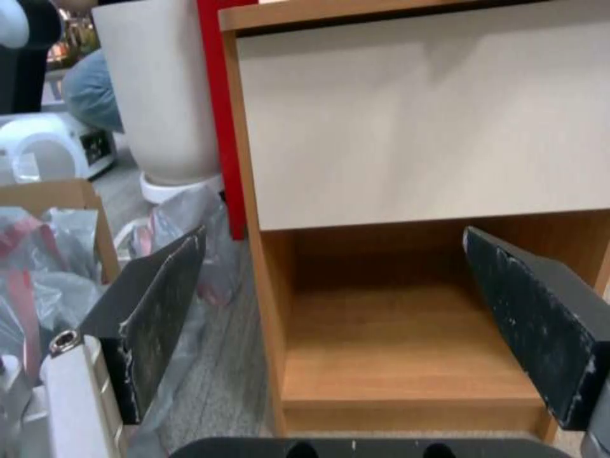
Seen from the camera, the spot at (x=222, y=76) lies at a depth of 736 mm.
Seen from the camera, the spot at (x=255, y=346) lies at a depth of 600 mm.
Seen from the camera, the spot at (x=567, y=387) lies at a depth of 76 mm.
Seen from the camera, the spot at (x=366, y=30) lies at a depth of 256 mm.
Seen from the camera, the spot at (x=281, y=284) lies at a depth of 470 mm.
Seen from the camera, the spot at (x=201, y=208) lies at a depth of 736 mm.
